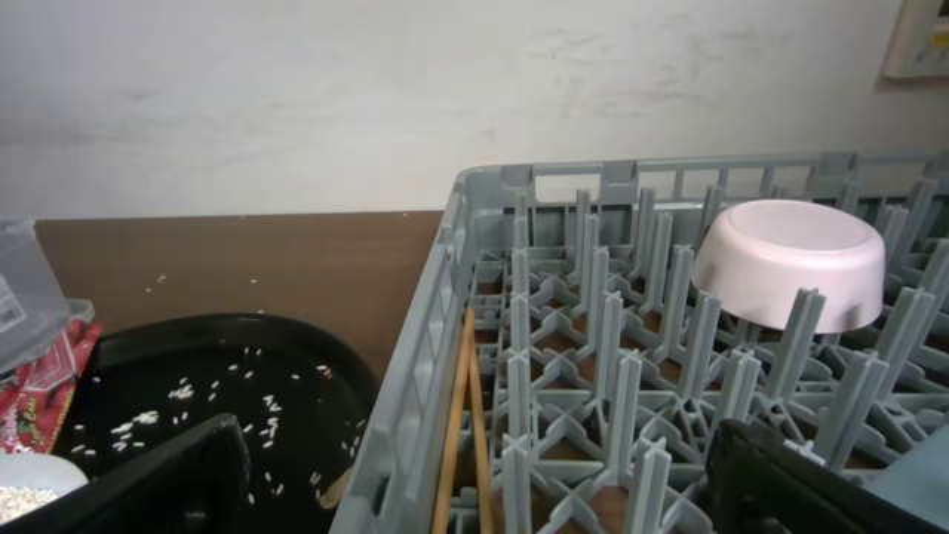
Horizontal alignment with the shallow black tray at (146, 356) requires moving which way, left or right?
left
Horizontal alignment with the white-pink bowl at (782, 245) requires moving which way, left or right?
right
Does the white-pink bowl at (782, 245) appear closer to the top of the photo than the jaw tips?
yes
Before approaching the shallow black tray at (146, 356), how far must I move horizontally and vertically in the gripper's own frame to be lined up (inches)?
left: 10.9 and down: 6.6
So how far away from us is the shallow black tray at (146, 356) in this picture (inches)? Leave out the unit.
15.9
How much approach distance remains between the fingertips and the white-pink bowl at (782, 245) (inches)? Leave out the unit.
8.2
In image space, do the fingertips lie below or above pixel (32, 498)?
above
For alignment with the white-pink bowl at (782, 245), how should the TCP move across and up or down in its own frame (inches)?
right: 7.7 and down: 1.7
